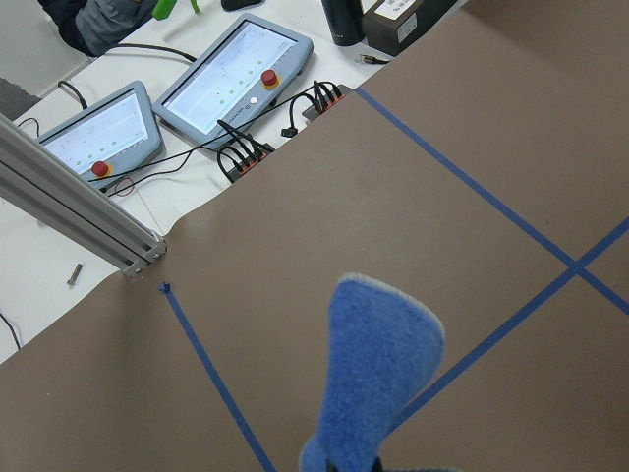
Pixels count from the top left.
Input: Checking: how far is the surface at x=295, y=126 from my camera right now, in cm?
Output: Roughly 82 centimetres
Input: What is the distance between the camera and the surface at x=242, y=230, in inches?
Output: Roughly 25 inches
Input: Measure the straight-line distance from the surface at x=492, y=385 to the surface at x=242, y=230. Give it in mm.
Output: Roughly 370 millimetres
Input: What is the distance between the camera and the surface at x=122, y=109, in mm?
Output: Roughly 962 millimetres
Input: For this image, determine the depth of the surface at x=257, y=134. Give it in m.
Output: Roughly 0.84 metres
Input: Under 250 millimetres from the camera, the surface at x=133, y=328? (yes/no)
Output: No
